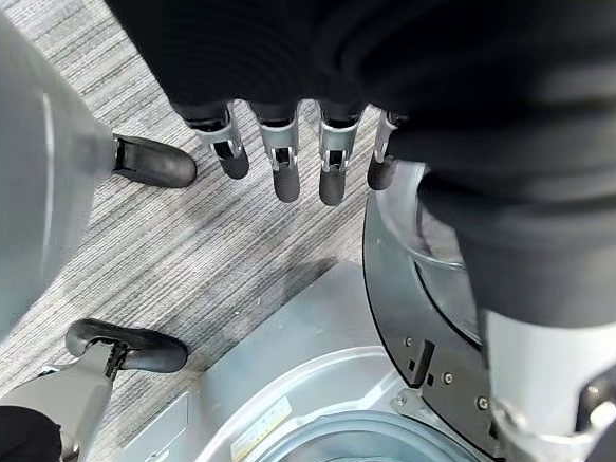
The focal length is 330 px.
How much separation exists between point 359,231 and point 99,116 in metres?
0.48

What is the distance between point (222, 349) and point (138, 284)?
0.20 metres

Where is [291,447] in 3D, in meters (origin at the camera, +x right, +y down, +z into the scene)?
(-0.020, 0.256, 0.380)

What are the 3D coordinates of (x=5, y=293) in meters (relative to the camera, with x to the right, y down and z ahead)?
(-0.161, 0.034, 0.181)

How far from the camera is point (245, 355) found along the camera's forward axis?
0.55m

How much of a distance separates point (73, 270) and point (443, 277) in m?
0.57

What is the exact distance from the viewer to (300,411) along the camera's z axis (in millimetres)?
400

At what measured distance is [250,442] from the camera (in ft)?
1.31

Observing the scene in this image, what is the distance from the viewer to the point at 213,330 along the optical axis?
63.2cm

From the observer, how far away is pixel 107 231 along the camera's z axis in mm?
558

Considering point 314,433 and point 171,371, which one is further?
point 171,371

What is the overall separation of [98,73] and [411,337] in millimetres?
583

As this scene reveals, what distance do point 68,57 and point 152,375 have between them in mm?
540

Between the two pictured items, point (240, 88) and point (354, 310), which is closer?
point (240, 88)

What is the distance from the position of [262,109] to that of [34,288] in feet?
0.64

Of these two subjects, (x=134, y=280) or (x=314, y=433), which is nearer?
(x=314, y=433)

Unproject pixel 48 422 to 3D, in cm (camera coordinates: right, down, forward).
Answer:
(-23.4, 17.3, 29.8)

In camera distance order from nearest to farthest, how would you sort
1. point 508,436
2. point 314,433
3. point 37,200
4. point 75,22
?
1. point 508,436
2. point 37,200
3. point 314,433
4. point 75,22

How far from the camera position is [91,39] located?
52.4 cm

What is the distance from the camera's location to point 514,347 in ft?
0.22

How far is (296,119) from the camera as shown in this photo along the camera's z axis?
0.14m

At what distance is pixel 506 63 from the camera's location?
0.04 m

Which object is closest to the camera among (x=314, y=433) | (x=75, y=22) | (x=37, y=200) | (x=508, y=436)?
(x=508, y=436)
